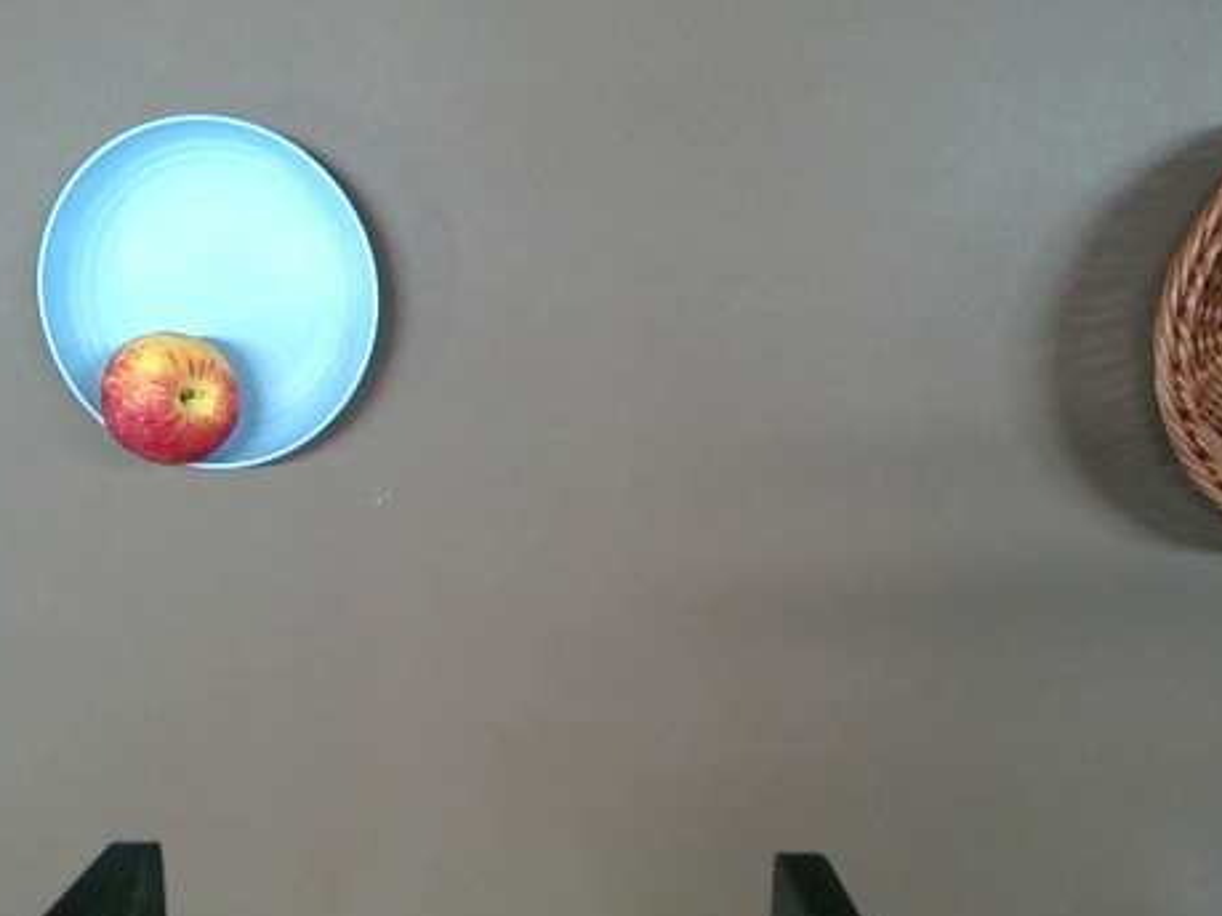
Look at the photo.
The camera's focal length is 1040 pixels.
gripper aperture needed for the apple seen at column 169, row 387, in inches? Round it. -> 3 in
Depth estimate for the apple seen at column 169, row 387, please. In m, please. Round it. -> 0.57 m
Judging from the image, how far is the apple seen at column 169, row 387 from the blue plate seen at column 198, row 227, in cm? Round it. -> 10 cm
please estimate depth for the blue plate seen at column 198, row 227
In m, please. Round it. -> 0.60 m
